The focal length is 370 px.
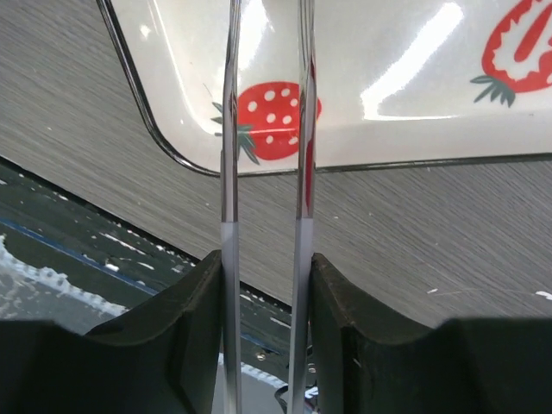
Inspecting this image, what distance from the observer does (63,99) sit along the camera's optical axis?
23.1cm

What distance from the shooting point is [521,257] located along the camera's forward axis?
10.68 inches

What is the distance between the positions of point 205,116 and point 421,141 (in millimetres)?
126

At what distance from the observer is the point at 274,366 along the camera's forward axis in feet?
1.320

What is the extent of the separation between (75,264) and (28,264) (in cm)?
4.8

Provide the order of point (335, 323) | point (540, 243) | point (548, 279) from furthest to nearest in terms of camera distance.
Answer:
point (548, 279) → point (540, 243) → point (335, 323)

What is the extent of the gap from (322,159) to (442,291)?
16.8 centimetres

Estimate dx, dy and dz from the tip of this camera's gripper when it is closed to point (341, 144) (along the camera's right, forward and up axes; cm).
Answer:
(4.3, 7.1, 5.7)

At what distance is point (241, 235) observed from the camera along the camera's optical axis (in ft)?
0.947

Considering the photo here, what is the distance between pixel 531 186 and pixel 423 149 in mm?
83

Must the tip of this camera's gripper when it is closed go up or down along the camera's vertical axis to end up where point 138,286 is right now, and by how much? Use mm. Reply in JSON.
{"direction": "down", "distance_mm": 54}

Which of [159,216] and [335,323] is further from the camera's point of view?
[159,216]

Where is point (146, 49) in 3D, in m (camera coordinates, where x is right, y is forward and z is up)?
(-0.068, 0.195, 0.082)

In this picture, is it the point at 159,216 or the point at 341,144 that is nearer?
the point at 341,144

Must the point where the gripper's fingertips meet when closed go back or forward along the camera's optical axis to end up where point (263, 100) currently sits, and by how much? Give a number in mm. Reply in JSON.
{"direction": "forward", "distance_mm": 64}

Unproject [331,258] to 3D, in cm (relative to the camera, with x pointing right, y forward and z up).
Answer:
(4.4, 29.4, -4.0)

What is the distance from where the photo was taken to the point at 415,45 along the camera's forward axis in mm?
186

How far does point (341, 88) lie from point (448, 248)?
5.86 inches

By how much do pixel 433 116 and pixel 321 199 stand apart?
8.8 cm

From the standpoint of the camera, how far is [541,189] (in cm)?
23.4

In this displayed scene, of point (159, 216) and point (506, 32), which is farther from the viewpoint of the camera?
point (159, 216)

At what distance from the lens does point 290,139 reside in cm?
22.4

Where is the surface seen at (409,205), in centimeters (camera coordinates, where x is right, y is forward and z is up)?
(9.0, 25.3, 0.1)

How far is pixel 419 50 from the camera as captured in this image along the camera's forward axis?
0.187 meters

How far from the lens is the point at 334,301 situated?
9.1cm

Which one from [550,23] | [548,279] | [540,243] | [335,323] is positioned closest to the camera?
[335,323]

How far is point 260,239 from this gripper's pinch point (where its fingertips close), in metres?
0.141
